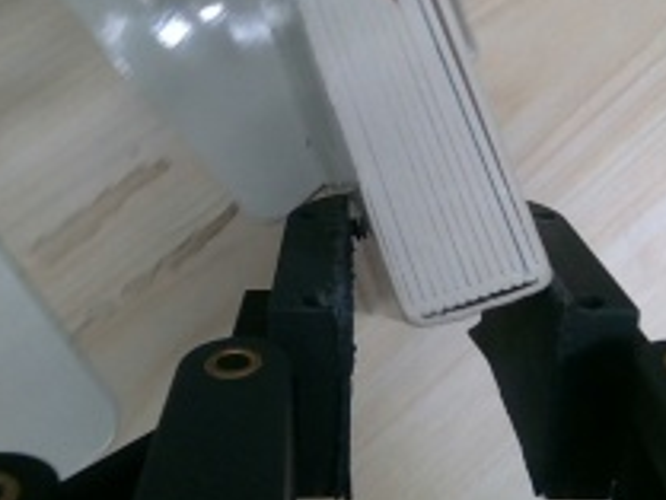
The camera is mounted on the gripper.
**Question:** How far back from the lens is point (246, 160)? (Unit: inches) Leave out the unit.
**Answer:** 7.9

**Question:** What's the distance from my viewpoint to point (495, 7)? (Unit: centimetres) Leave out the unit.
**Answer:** 20.8

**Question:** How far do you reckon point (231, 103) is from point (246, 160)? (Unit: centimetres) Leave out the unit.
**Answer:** 1.8

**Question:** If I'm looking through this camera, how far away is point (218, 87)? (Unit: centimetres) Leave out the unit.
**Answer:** 20.4

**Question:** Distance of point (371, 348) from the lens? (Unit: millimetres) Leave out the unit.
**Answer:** 199

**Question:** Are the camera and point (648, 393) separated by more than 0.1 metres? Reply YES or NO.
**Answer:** NO

